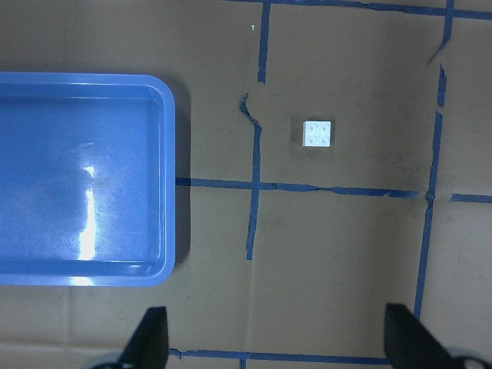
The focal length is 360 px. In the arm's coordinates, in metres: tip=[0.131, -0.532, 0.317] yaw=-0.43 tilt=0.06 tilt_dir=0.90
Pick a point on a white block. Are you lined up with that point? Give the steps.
White block: at (317, 132)
Where the gripper would land: (254, 218)
Offset right in the picture ≈ 0.081 m
Offset up in the picture ≈ 0.112 m
Picture right, in the arm's axes = (cos(yaw), sin(yaw)) = (cos(-0.43), sin(-0.43)) = (0.909, -0.417)
Picture up, in the arm's axes = (-sin(yaw), cos(yaw)) = (0.417, 0.909)
Move = offset right × picture right + offset up × picture up = 0.081 × (0.909, -0.417) + 0.112 × (0.417, 0.909) = (0.120, 0.068) m
Target = tip + move = (0.131, -0.532) + (0.120, 0.068) = (0.251, -0.464) m
Length of the move = √(0.120² + 0.068²) = 0.138 m
Lined up (within 0.02 m)? 0.138 ≥ 0.02, so no
